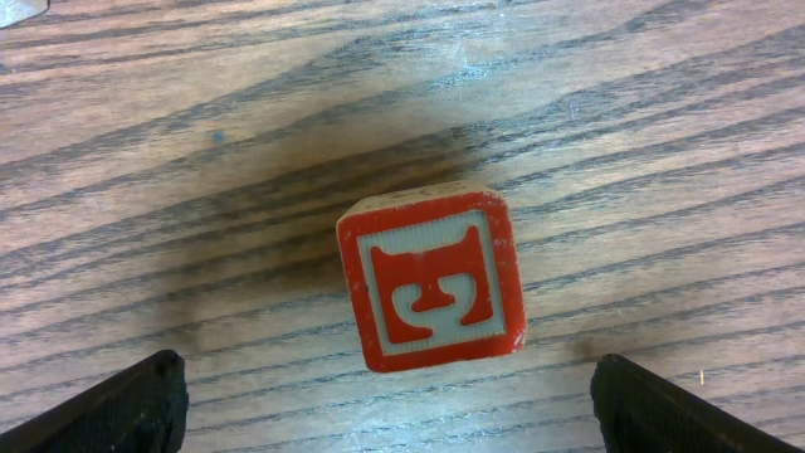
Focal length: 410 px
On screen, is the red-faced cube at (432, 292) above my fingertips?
Yes.
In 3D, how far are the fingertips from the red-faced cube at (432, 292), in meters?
Looks like 0.033 m.
